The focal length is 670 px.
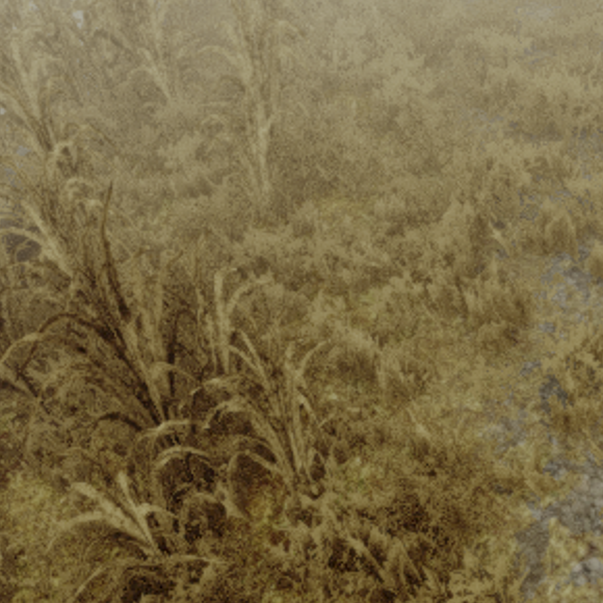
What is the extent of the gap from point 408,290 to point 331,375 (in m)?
0.80

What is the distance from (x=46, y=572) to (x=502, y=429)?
108 inches

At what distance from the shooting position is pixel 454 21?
758 cm

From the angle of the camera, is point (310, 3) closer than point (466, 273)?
No

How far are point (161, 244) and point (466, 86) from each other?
3.57 m

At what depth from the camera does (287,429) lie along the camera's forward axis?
3.88 metres

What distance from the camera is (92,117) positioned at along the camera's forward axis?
6.77 meters

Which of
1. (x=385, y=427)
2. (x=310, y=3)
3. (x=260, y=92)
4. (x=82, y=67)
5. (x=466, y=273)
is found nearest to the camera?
(x=385, y=427)

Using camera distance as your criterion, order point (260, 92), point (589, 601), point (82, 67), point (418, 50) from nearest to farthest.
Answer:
point (589, 601)
point (260, 92)
point (82, 67)
point (418, 50)

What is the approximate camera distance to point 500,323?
4.60 m

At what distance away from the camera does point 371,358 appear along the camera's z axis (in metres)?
4.57

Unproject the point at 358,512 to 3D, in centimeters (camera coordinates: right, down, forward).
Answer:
(35, 117, 405)

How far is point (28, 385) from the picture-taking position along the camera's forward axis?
456cm

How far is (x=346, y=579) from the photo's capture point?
12.1ft

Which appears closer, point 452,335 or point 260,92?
point 452,335

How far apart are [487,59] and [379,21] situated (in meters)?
1.93

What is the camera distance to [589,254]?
4898mm

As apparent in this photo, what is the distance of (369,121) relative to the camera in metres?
6.94

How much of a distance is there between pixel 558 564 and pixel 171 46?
5.54 metres

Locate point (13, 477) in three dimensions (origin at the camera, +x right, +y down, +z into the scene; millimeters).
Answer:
(-1803, 1064, 4695)

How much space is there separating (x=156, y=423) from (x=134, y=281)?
0.91 metres

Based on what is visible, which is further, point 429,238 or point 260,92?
point 260,92

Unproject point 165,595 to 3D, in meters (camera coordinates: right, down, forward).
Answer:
(-0.67, 1.47, 3.81)
